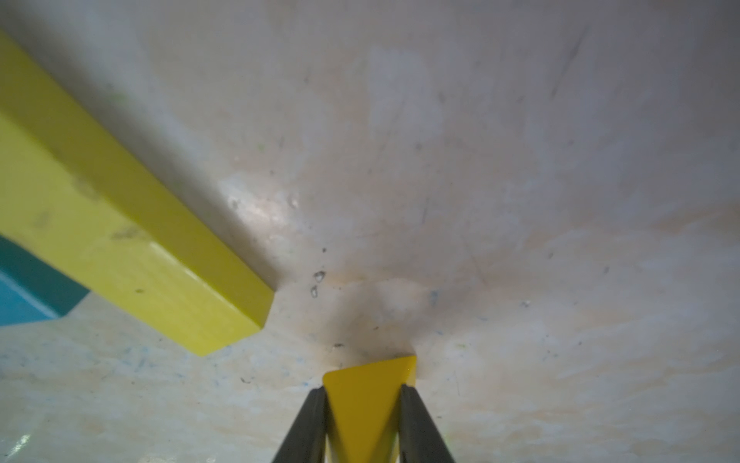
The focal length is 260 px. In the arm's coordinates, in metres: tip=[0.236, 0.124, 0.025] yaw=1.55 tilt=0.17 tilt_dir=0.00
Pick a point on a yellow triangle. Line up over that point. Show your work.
Yellow triangle: at (363, 389)
Spot straight below the gripper: (366, 366)
Gap right in the image ≈ -0.001 m
Gap up in the image ≈ 0.009 m (measured parallel to the ground, though from here the point appears below the landing spot)
Image right, in the arm's axes = (cos(yaw), sin(yaw)) = (cos(1.55), sin(1.55)) = (0.021, 1.000)
Image up, in the arm's axes = (-sin(yaw), cos(yaw)) = (-1.000, 0.021)
Move = gap right · image right + gap up · image up = -0.001 · (0.021, 1.000) + 0.009 · (-1.000, 0.021) = (-0.009, -0.001) m
Goal = tip + move = (0.236, 0.124) + (-0.009, -0.001) = (0.227, 0.123) m
Length of the move = √((-0.009)² + (-0.001)²) = 0.009 m
Already lined up (within 0.02 m)? 0.009 < 0.02, so yes
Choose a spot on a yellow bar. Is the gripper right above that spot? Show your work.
Yellow bar: at (88, 211)
Spot straight below the gripper: (366, 366)
Gap right in the image ≈ -0.057 m
Gap up in the image ≈ 0.072 m
Image right, in the arm's axes = (cos(yaw), sin(yaw)) = (cos(1.55), sin(1.55)) = (0.021, 1.000)
Image up, in the arm's axes = (-sin(yaw), cos(yaw)) = (-1.000, 0.021)
Move = gap right · image right + gap up · image up = -0.057 · (0.021, 1.000) + 0.072 · (-1.000, 0.021) = (-0.073, -0.055) m
Goal = tip + move = (0.236, 0.124) + (-0.073, -0.055) = (0.163, 0.069) m
Length of the move = √((-0.073)² + (-0.055)²) = 0.091 m
Lined up (within 0.02 m)? 0.091 ≥ 0.02, so no
